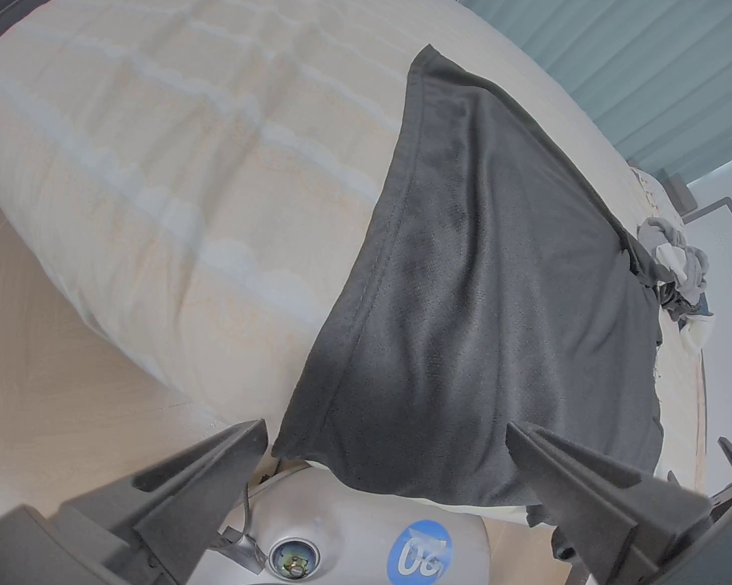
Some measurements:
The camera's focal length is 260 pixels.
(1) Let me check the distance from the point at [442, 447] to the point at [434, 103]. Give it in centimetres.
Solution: 26.3
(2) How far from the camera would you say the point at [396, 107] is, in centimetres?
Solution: 18.2
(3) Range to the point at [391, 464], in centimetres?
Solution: 9.9
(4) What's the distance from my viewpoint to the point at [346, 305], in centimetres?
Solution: 11.4
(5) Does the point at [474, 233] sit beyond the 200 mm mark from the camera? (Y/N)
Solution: N
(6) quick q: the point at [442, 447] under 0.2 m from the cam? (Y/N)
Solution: Y
